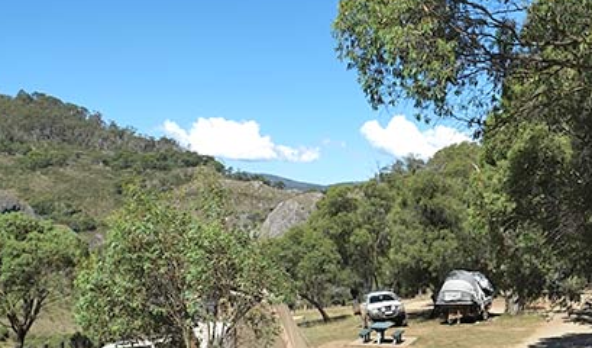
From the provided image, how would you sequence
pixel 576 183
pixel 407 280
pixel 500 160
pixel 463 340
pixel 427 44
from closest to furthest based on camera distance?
pixel 427 44 → pixel 576 183 → pixel 500 160 → pixel 463 340 → pixel 407 280

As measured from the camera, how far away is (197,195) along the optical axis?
990 cm

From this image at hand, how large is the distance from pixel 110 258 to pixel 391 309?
80.1 feet

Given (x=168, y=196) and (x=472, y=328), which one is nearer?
(x=168, y=196)

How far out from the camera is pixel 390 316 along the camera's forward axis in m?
32.4

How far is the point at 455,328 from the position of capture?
32066 mm

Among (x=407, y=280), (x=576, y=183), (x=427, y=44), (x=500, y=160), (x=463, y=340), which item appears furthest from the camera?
(x=407, y=280)

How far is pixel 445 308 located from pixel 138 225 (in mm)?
27228

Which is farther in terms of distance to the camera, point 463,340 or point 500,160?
point 463,340

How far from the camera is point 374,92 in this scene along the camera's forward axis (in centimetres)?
983

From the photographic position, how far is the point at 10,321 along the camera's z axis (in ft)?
104

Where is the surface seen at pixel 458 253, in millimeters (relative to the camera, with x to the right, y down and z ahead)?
(7986, 3886, 36621)

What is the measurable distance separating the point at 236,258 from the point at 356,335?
22.4 m

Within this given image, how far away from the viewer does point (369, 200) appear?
144ft

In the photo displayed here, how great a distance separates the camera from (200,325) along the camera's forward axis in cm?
1005

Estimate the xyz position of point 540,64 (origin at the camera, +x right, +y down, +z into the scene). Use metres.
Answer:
(3.24, -1.45, 9.86)

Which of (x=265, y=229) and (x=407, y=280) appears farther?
(x=407, y=280)

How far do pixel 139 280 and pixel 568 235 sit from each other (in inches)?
356

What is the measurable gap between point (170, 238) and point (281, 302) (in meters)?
1.73

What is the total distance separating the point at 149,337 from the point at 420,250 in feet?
90.6

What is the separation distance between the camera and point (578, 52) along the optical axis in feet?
28.9

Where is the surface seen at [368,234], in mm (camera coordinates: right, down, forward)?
(4005, 3321, 41539)

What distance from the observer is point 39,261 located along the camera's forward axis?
31.4 meters
